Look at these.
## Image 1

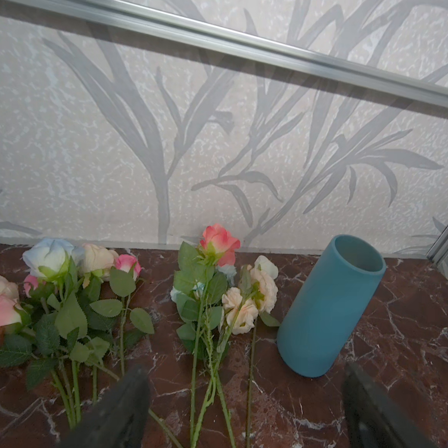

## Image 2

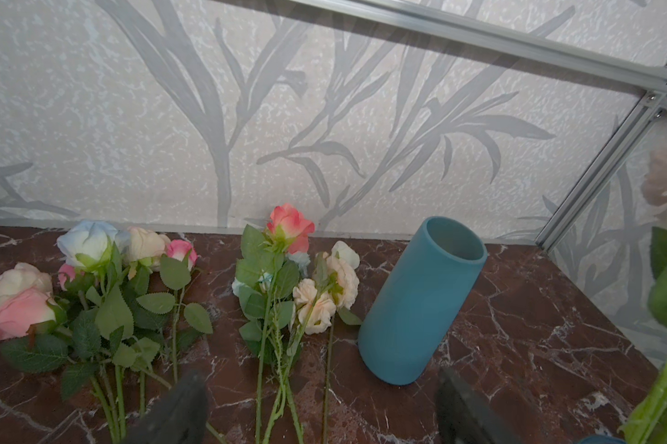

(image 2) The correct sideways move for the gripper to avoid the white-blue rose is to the right.
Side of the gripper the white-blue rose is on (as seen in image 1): left
